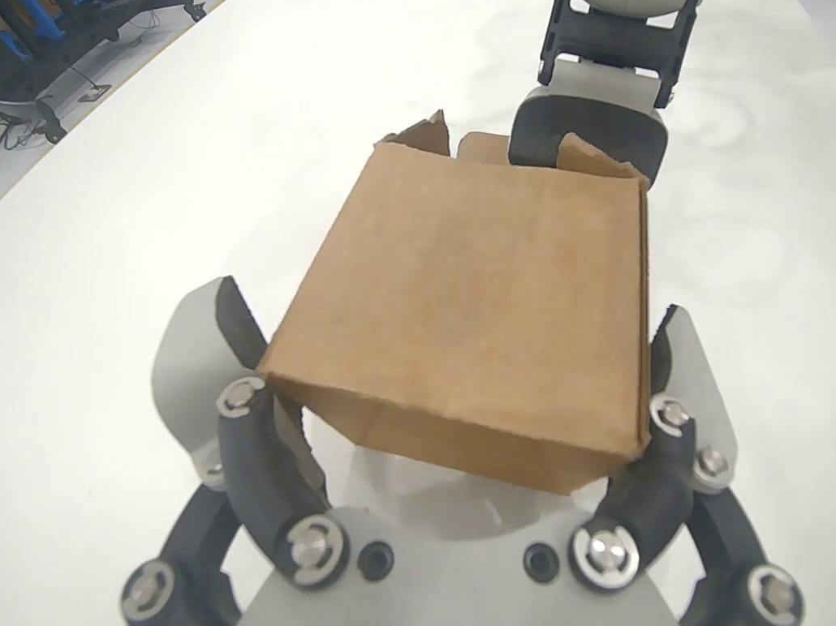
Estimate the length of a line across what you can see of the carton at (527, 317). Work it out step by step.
Physical span ≈ 8.0 cm
Edge pixels: (313, 262), (647, 348)
Span in pixels = sqrt((647 - 313)^2 + (348 - 262)^2) = 345 px
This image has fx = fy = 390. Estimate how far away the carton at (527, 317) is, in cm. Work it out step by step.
Depth = focal length * physical span / span in pixels = 390 * 8.0 / 345 = 9.0 cm
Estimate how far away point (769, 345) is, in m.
0.16
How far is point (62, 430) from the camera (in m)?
0.15
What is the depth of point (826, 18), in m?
1.49
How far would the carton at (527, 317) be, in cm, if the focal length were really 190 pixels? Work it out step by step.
Depth = focal length * physical span / span in pixels = 190 * 8.0 / 345 = 4.4 cm
